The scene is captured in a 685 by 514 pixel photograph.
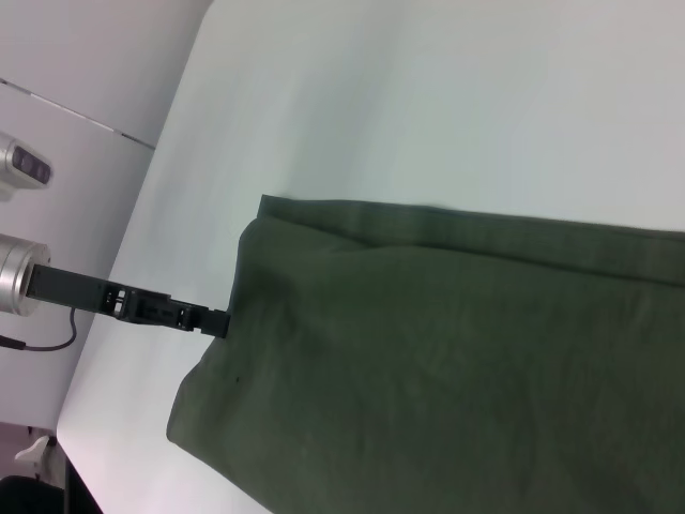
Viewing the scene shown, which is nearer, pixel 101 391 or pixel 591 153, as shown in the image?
pixel 591 153

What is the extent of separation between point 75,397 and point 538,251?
67.5cm

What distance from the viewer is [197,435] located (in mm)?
485

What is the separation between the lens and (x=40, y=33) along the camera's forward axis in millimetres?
824

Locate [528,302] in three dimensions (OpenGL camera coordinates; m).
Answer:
(0.083, -0.020, -0.302)

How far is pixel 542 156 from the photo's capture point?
342 millimetres

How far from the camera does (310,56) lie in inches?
23.51

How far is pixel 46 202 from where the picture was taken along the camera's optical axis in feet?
2.852

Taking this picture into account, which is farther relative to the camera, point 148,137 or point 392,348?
point 148,137

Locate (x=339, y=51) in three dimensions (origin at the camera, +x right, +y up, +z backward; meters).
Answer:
(-0.008, 0.176, -0.552)

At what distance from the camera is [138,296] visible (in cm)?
46.3

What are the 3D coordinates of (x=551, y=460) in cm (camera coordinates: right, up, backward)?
(8.8, -8.7, -28.2)

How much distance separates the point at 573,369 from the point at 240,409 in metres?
0.253

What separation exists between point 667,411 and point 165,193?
25.71 inches

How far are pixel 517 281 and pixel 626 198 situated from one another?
0.200ft

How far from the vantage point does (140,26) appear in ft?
2.917

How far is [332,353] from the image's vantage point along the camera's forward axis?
409 millimetres

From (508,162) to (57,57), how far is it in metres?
0.699

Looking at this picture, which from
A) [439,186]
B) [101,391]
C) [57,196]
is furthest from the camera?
[57,196]

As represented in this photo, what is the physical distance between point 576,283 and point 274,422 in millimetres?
229

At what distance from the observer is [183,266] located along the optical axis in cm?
67.4

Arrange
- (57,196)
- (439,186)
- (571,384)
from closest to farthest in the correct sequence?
(571,384) < (439,186) < (57,196)
